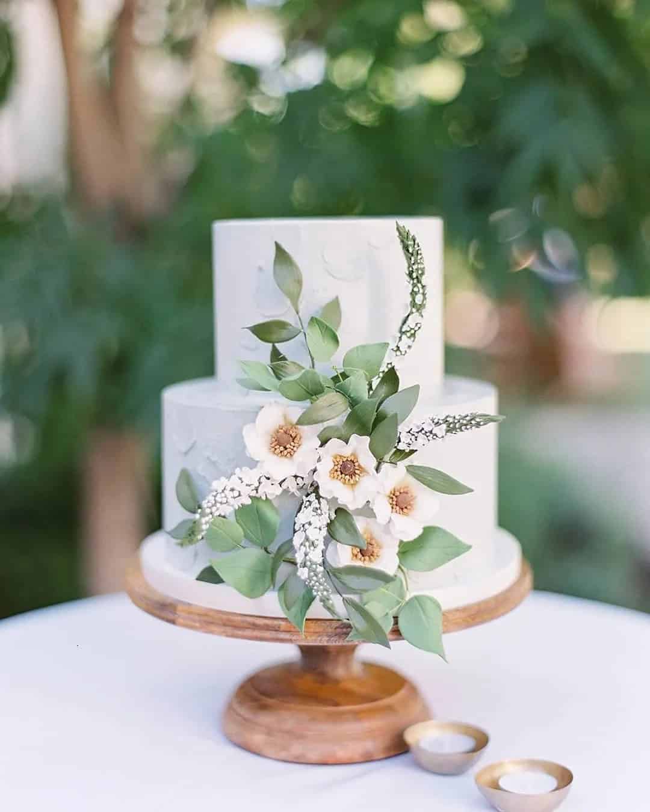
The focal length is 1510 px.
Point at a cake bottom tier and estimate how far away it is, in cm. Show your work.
Pixel: (269, 607)
Edges: (153, 584), (517, 577)
Size in the image = sqrt((517 - 153)^2 + (584 - 577)^2) = 364 px
Real size: about 24.4 cm
Depth = focal length * real size / size in the image = 1510 * 24.4 / 364 = 101.2 cm
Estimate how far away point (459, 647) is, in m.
1.23
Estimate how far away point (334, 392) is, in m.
0.94
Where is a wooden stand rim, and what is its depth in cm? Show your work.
Pixel: (311, 627)
Edges: (136, 604), (529, 591)
Size in the image = sqrt((529 - 136)^2 + (604 - 591)^2) = 393 px
Real size: about 25.5 cm
Depth = focal length * real size / size in the image = 1510 * 25.5 / 393 = 98.0 cm
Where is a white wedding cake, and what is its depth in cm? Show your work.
Pixel: (365, 320)
Edges: (287, 220), (410, 593)
Size in the image = sqrt((410 - 287)^2 + (593 - 220)^2) = 393 px
Real size: about 26.7 cm
Depth = focal length * real size / size in the image = 1510 * 26.7 / 393 = 102.6 cm
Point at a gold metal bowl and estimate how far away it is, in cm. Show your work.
Pixel: (445, 758)
Edges: (404, 740), (482, 750)
Size in the image = sqrt((482 - 404)^2 + (750 - 740)^2) = 79 px
Real size: about 5.2 cm
Depth = focal length * real size / size in the image = 1510 * 5.2 / 79 = 99.4 cm
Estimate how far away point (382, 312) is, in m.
1.02
